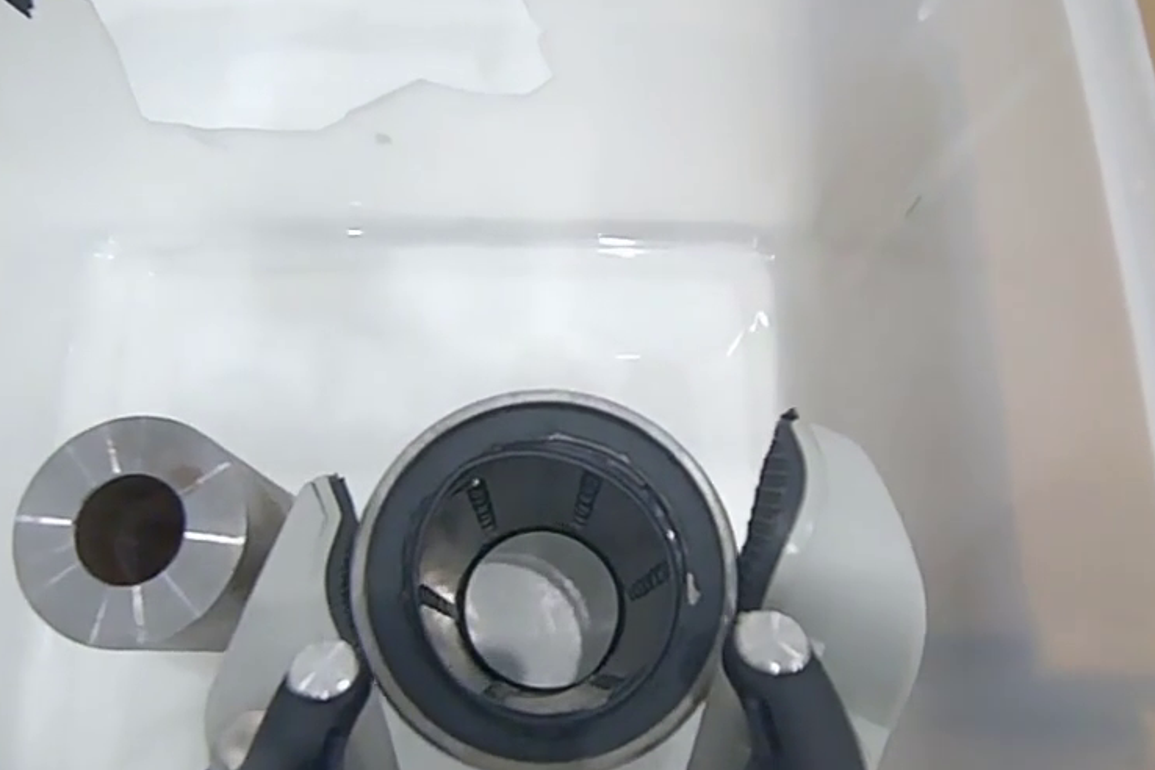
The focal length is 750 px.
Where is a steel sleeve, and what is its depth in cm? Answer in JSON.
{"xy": [132, 534], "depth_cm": 12.4}
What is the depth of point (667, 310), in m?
0.186
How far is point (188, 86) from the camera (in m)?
0.141
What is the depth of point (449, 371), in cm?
18.1
